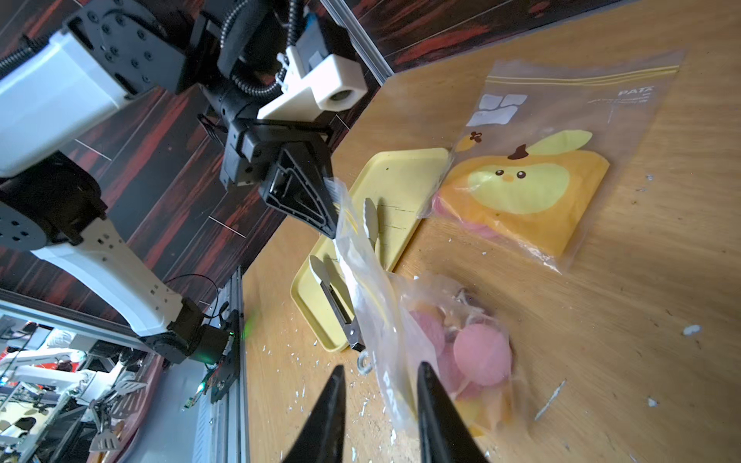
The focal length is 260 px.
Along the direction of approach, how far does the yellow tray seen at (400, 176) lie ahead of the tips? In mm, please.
369 mm

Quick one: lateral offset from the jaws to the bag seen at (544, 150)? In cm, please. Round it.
right by 16 cm

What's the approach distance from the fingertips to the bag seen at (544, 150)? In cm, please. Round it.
19 cm

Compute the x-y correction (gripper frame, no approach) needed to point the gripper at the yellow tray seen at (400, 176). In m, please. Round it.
right by 0.04 m and down by 0.03 m

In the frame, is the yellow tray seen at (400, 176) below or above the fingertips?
above

